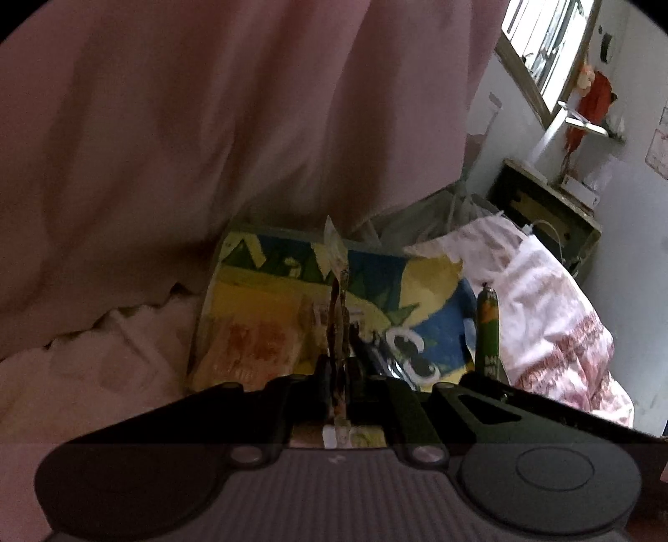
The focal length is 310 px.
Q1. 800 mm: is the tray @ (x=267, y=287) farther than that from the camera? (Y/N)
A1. N.

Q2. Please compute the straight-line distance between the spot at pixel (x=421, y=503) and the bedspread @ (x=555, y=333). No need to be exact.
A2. 572 mm.

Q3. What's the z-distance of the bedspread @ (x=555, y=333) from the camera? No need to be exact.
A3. 465 mm.

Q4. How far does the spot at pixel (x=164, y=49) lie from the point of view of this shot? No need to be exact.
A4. 197 mm.

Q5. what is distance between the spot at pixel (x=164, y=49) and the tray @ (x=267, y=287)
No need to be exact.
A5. 303 mm.

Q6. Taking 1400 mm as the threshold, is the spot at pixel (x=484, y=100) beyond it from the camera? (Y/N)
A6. N.

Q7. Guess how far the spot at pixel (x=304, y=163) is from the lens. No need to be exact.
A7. 351 mm.

